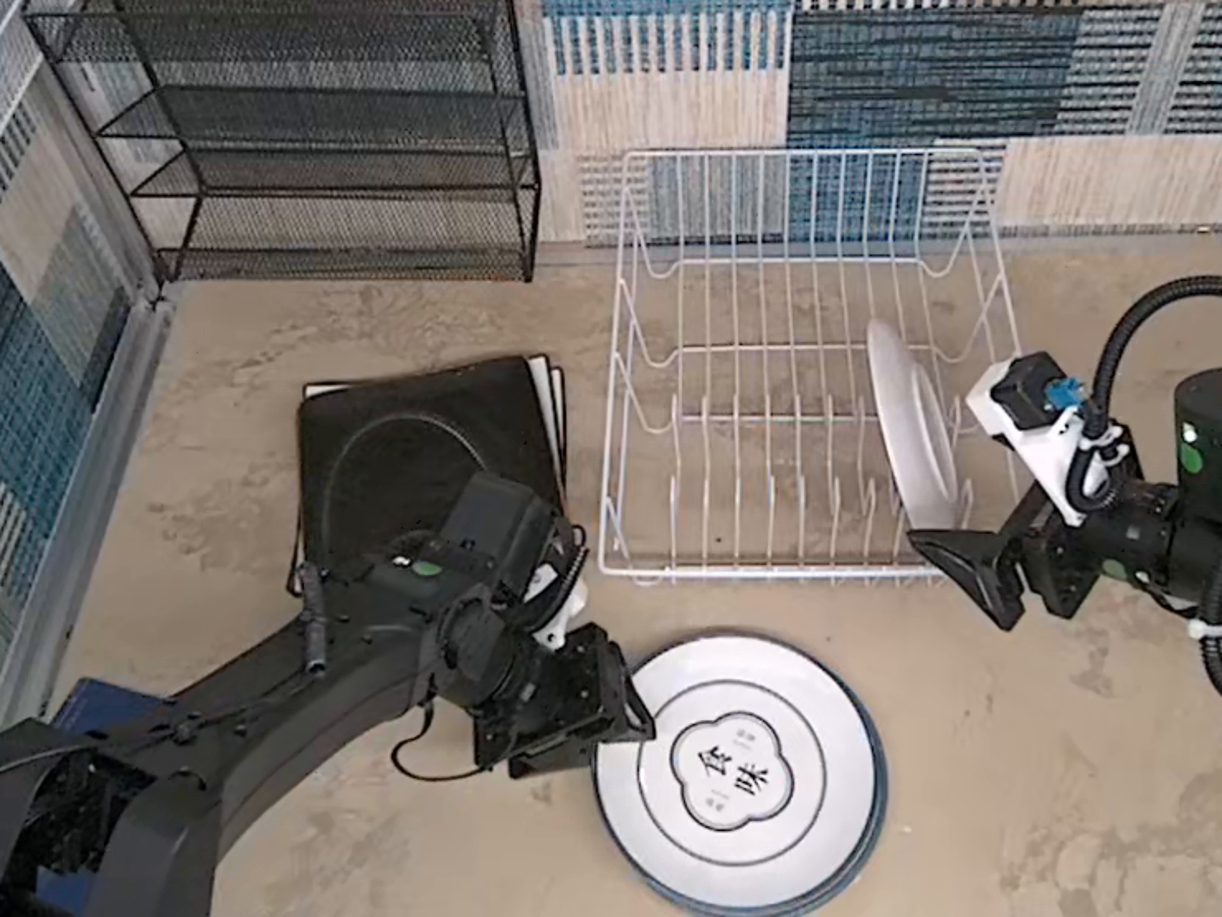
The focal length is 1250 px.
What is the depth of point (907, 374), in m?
0.94
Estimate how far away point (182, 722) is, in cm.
50.2
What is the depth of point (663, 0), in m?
1.06
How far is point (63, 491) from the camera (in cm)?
111.6
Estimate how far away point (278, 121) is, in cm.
114.5
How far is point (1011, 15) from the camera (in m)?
1.08
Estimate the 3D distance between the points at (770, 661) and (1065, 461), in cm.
33.3
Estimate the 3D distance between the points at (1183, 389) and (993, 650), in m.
0.39
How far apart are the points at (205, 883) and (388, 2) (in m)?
0.77
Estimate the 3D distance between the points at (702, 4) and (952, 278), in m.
0.35
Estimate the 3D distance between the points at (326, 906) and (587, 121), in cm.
68.2
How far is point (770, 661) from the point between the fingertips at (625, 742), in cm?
12.3
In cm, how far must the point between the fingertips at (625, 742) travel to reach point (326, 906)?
22.8
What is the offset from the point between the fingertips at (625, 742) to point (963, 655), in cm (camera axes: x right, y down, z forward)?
25.4, -3.9, 9.5
